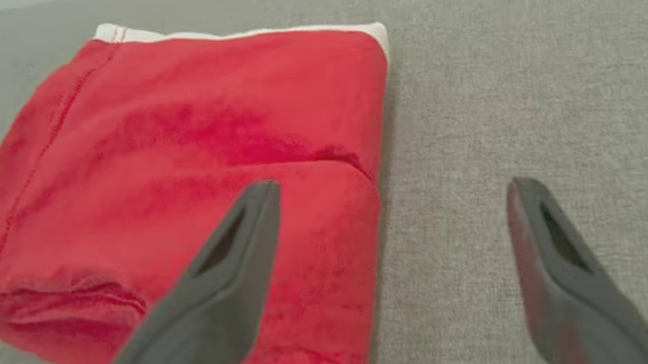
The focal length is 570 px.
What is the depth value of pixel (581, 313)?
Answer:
7.4cm.
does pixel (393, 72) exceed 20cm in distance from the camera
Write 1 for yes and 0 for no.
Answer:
1
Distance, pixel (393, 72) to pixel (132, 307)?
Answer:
16.6cm.
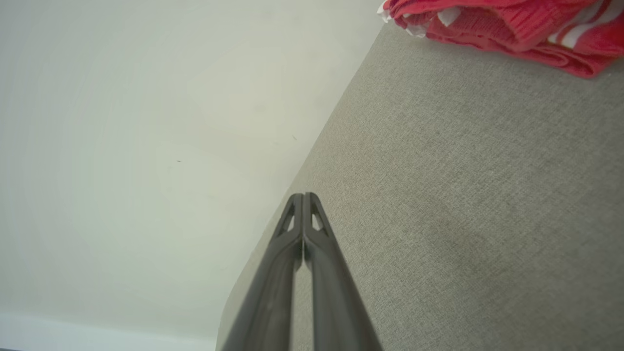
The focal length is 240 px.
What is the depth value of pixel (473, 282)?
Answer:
14.4cm.
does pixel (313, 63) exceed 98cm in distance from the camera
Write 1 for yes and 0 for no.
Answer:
0
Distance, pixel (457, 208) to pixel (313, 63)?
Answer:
48.7cm.
